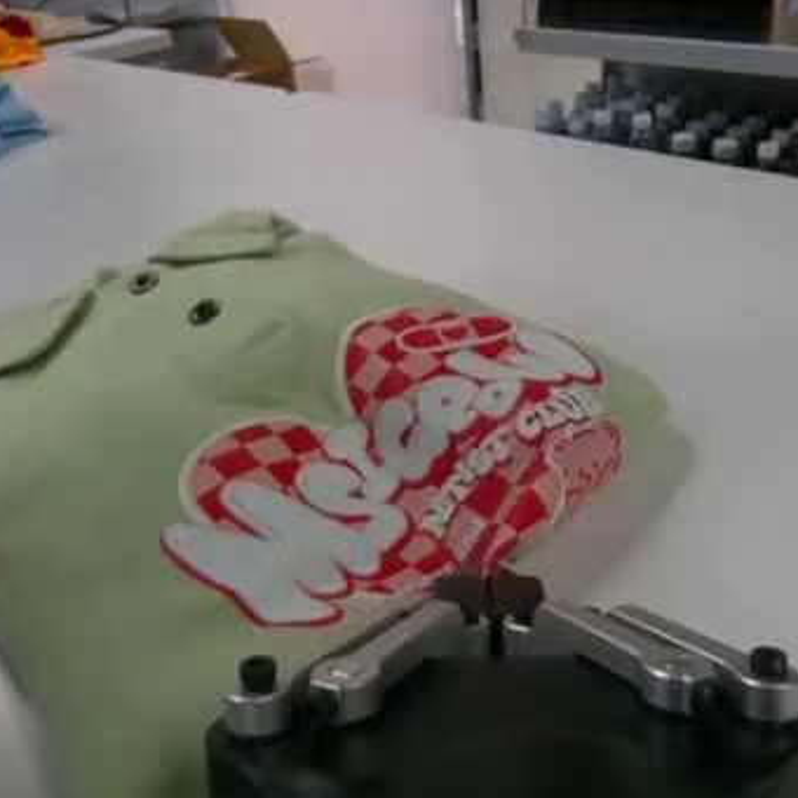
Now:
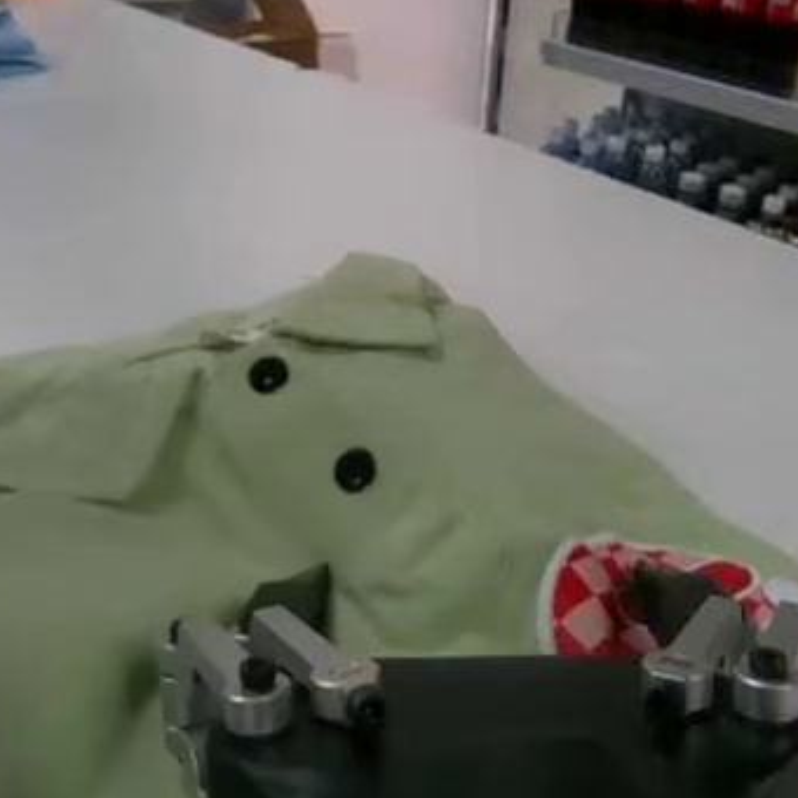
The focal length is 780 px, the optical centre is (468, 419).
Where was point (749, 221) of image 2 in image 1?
[745, 167]
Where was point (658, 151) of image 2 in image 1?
[645, 118]
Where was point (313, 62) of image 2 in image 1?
[291, 85]
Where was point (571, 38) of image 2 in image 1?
[542, 22]
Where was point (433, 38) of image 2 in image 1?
[406, 46]
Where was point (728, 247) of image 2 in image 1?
[727, 190]
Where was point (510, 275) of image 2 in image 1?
[522, 249]
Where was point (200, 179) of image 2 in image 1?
[214, 209]
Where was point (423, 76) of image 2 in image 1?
[402, 85]
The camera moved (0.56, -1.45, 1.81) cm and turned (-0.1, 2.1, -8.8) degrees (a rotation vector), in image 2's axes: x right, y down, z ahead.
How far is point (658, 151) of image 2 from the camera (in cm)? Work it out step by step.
Match in image 1: (645, 118)
Lens distortion: small
With the camera's turn undone = (645, 118) rotated by (0.1, -2.1, 8.8) degrees = (659, 147)
Parallax in y = 147 - 151 = -4 px, too small to triangulate
Depth: about 130.3 cm
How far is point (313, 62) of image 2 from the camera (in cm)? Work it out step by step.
Match in image 1: (291, 85)
Lens distortion: small
With the camera's turn undone = (291, 85) rotated by (0.1, -2.1, 8.8) degrees = (315, 55)
Parallax in y = 55 - 62 = -7 px, too small to triangulate
Depth: about 274.4 cm
